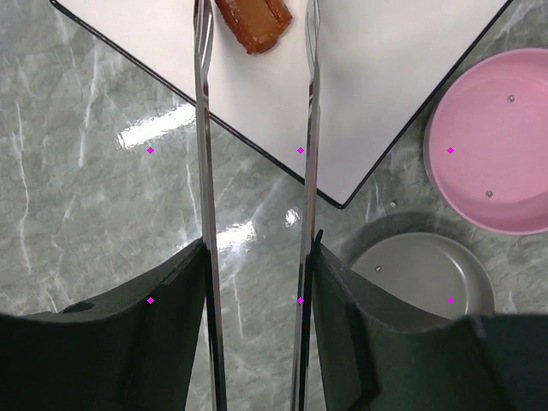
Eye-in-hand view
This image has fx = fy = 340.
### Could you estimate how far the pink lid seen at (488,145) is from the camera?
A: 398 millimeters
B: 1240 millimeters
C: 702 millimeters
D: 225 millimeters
D

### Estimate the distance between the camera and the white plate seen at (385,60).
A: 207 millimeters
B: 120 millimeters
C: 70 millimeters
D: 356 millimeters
A

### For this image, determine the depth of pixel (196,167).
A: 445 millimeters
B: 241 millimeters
B

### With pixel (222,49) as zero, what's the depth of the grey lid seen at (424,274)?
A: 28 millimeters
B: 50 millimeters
B

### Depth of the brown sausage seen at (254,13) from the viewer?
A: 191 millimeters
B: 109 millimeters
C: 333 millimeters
A

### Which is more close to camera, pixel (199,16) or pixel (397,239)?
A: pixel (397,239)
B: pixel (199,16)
B

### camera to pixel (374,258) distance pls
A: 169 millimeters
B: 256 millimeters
B

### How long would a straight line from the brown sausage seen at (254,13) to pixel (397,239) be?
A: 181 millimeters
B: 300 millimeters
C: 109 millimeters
A

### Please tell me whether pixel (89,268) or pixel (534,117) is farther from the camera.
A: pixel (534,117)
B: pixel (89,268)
B

